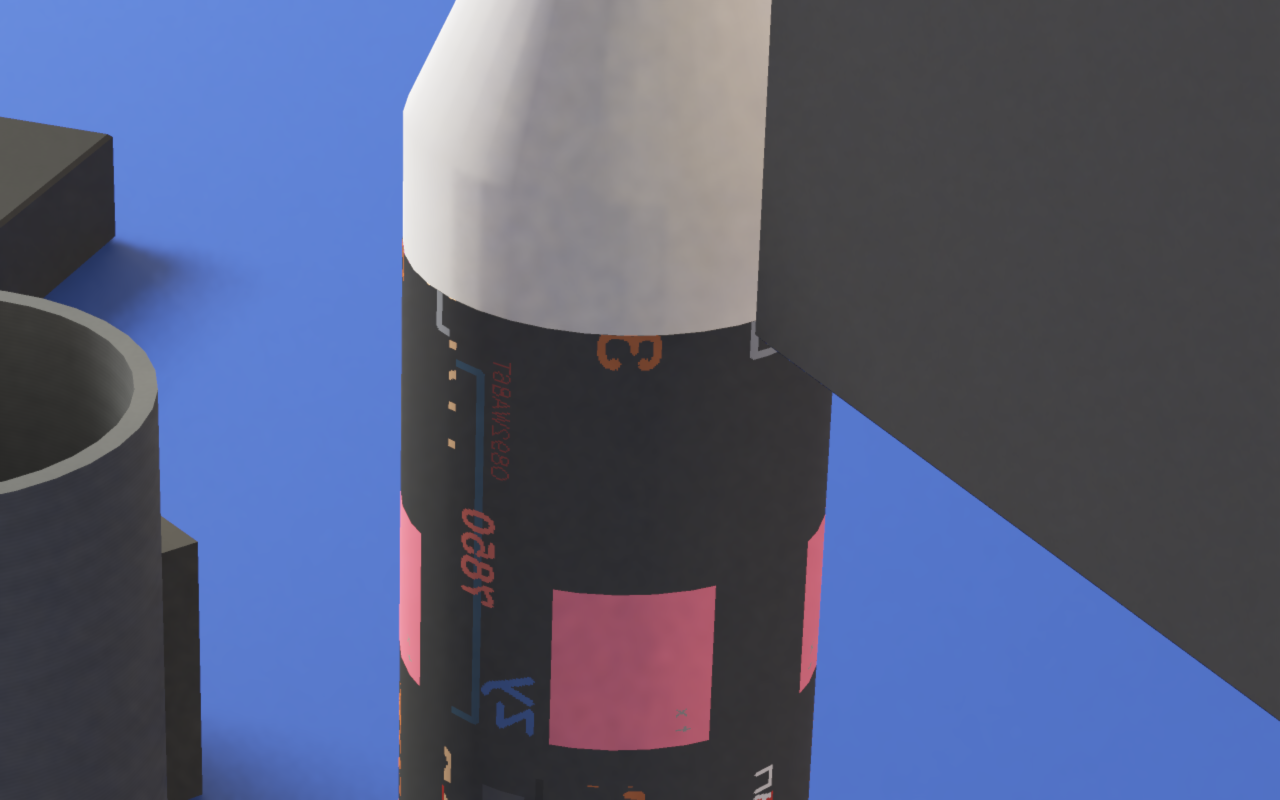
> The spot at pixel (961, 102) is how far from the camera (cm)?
45.4
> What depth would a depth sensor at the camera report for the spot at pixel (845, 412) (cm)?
75.4
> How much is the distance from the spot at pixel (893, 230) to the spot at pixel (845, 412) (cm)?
28.3
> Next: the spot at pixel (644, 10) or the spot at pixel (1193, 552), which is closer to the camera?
spot at pixel (1193, 552)
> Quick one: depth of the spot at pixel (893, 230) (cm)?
47.2
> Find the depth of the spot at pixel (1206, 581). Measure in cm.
43.0
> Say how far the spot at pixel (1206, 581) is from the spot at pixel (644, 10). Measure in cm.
12.1
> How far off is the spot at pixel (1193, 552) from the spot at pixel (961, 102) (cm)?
5.9
